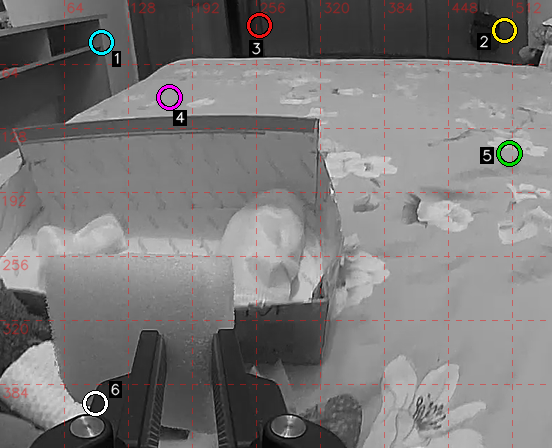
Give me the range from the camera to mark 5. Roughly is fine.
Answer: approx. 55 cm
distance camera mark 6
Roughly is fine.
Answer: approx. 8 cm
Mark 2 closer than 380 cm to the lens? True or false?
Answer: true
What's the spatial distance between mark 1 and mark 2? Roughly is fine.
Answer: approx. 261 cm
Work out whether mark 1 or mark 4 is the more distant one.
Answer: mark 1
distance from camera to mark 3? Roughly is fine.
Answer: approx. 294 cm
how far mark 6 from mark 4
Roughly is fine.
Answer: approx. 85 cm
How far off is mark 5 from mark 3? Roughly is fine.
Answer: approx. 277 cm
